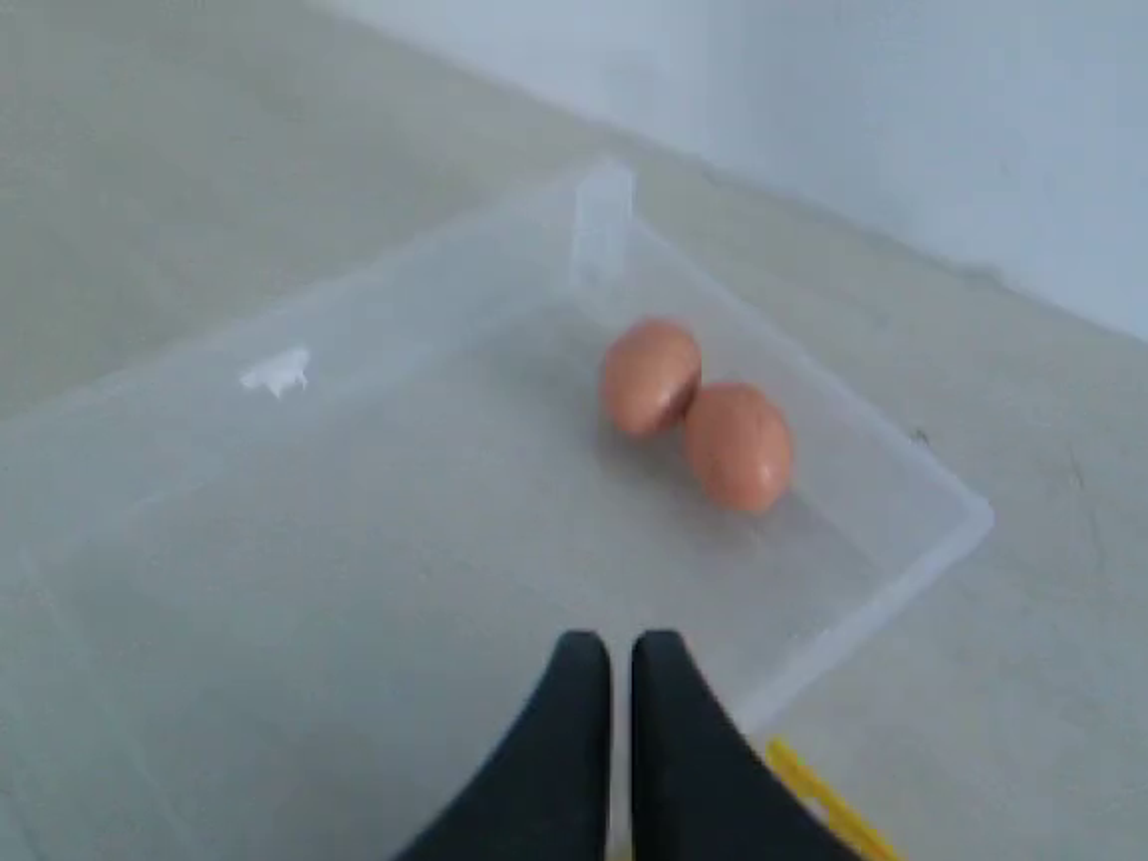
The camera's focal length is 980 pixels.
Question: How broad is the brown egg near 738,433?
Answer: about 4.0 cm

